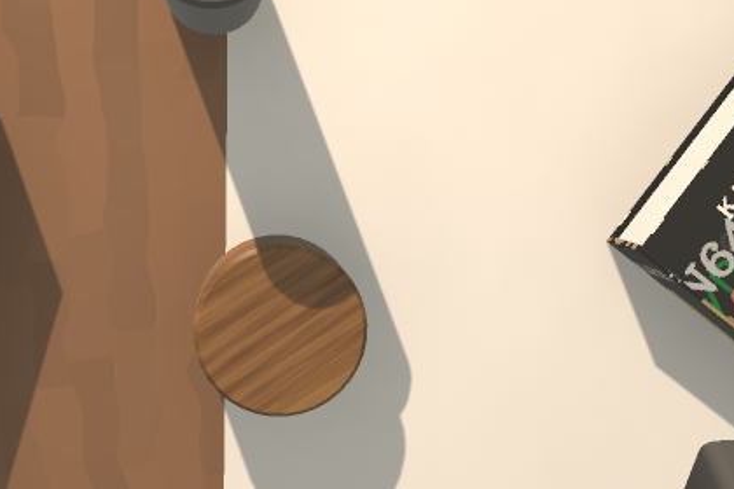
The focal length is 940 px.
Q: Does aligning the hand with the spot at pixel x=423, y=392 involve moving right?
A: yes
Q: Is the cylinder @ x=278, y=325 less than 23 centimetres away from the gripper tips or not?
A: yes
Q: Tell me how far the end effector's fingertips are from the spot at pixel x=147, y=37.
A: 16.2 centimetres
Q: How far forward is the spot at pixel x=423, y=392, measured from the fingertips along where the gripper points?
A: 10.4 centimetres
